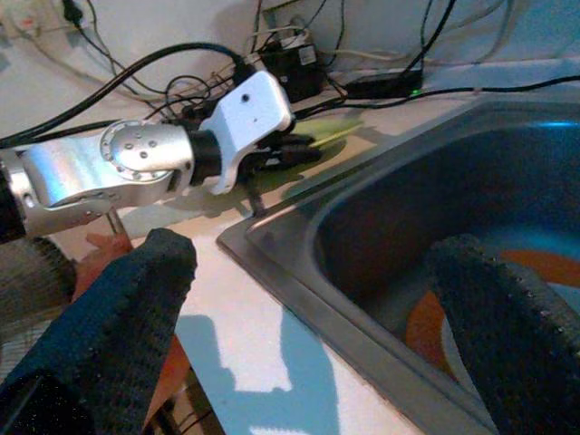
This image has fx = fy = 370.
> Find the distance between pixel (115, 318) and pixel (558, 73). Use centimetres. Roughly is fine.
That's roughly 56 cm.
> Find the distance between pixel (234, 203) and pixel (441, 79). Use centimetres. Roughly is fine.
That's roughly 41 cm.
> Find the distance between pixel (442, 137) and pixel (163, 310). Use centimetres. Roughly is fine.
That's roughly 41 cm.
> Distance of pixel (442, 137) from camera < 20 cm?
no
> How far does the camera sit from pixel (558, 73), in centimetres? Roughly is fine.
Roughly 44 cm.
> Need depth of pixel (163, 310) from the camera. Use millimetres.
The depth is 84 mm.
